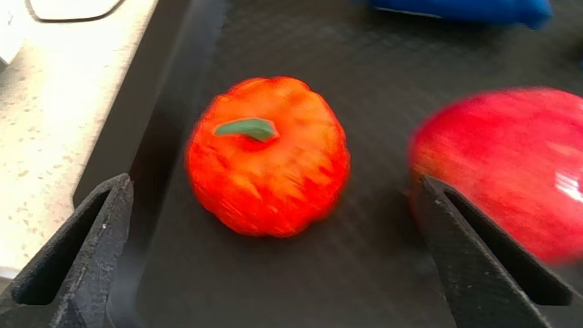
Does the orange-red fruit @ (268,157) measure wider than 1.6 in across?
Yes
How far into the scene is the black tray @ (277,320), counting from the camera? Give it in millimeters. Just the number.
206
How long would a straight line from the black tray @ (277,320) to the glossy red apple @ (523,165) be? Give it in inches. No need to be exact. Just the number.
5
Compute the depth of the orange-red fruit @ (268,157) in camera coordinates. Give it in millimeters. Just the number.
180
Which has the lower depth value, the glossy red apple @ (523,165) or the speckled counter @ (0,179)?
glossy red apple
